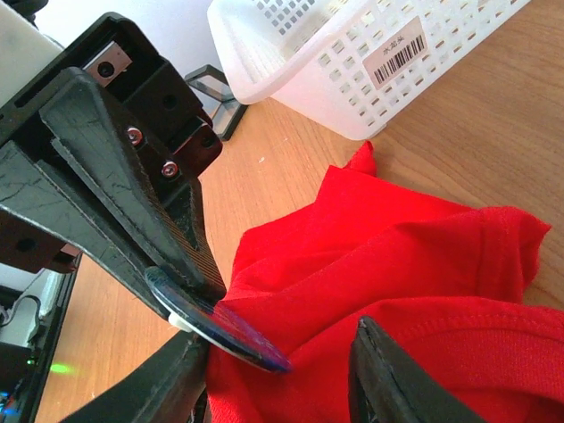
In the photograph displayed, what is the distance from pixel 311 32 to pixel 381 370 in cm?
45.0

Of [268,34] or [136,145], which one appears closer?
[136,145]

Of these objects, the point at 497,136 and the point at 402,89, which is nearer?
the point at 497,136

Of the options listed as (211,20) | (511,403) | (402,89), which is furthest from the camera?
(211,20)

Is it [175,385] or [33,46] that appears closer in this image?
[175,385]

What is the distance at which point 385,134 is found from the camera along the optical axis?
264 mm

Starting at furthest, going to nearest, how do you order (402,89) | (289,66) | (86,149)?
(402,89) > (289,66) > (86,149)

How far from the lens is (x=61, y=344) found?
1.635 feet

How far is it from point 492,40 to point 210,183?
1.028 feet

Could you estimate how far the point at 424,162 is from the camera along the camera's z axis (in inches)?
8.95

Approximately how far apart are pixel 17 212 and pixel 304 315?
103 millimetres

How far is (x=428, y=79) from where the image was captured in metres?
0.242

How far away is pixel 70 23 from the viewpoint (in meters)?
0.508

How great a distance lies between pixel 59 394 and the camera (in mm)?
419

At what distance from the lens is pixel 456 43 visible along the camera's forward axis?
22.6 cm

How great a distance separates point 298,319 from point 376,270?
0.039 metres

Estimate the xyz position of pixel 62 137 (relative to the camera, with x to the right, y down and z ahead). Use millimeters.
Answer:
(-66, -22, 104)

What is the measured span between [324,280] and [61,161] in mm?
106

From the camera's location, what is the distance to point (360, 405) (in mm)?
83

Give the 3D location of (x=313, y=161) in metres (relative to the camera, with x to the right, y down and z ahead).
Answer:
(0.028, -0.045, 0.310)

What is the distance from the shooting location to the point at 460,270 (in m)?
0.151

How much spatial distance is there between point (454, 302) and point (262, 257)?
16.1cm

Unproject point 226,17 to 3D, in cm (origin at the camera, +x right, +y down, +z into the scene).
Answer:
(-6.5, -22.7, 40.4)
